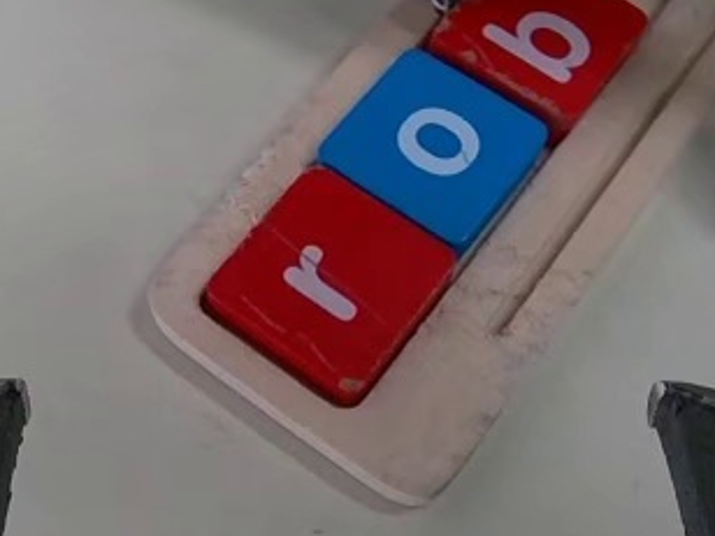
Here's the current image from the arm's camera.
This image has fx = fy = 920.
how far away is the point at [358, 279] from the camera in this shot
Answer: 0.150 meters
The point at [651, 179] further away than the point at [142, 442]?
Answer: yes
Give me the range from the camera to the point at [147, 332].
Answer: 0.151 meters
